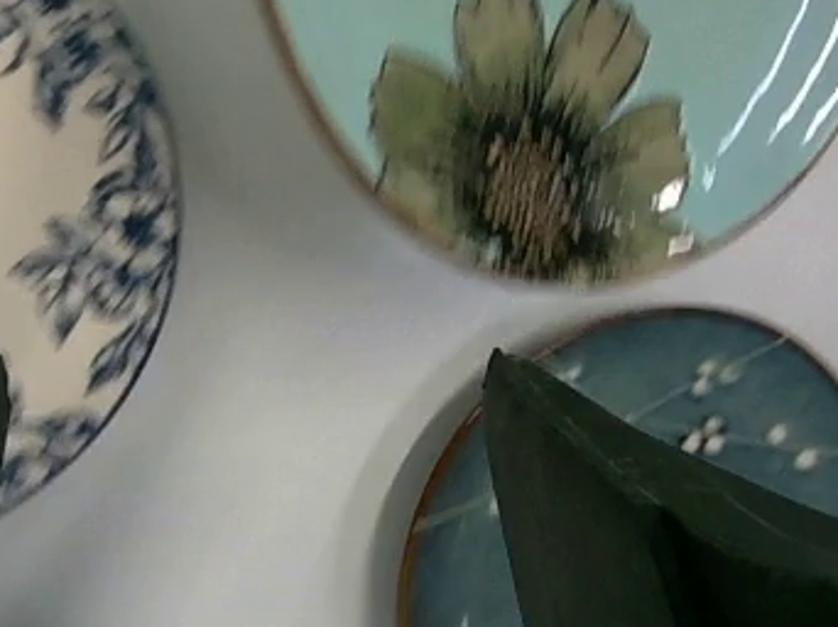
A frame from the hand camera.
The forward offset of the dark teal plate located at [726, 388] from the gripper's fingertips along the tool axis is 4.7 inches.
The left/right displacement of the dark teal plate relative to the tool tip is 7.1 inches to the right.
